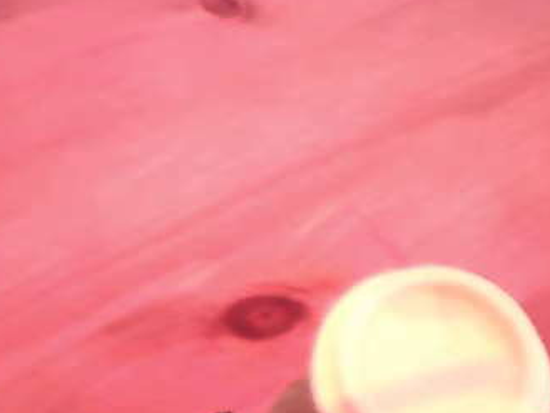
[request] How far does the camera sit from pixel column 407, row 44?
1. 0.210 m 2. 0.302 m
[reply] 1. 0.210 m
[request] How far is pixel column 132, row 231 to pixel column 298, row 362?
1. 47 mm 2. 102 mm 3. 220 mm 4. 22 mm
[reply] 1. 47 mm
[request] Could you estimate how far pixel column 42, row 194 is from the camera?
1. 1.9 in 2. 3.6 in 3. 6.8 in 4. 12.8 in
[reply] 3. 6.8 in
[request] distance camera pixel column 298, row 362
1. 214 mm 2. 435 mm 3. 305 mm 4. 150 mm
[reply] 4. 150 mm
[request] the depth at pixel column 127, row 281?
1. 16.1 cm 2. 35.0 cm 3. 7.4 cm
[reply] 1. 16.1 cm
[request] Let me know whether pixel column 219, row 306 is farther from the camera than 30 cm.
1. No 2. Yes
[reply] 1. No
